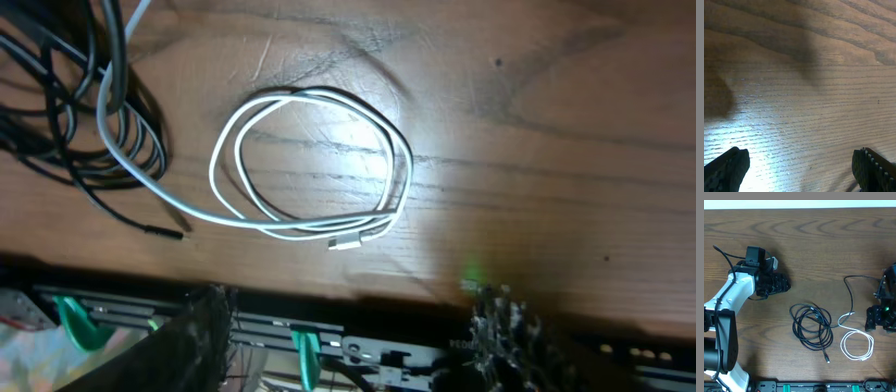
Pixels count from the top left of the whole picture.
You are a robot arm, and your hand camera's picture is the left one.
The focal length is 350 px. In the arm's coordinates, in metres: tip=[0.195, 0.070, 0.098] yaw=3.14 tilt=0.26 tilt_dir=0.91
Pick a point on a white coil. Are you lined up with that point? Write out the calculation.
White coil: pixel (310, 163)
Going straight down, the gripper lands at: (381, 136)
Error right in the picture ≈ -0.040 m
Error up in the picture ≈ -0.022 m
Picture right, in the arm's axes = (cos(yaw), sin(yaw)) = (cos(3.14), sin(3.14)) = (-1.000, 0.002)
Picture up, in the arm's axes = (-sin(yaw), cos(yaw)) = (-0.002, -1.000)
Move = error right * picture right + error up * picture up = -0.040 * (-1.000, 0.002) + (-0.022) * (-0.002, -1.000) = (0.040, 0.022) m
New position = tip + move = (0.195, 0.070) + (0.040, 0.022) = (0.235, 0.092) m
Distance to move = sqrt(0.040^2 + 0.022^2) = 0.046 m
Lined up (within 0.02 m)? 0.046 >= 0.02, so no
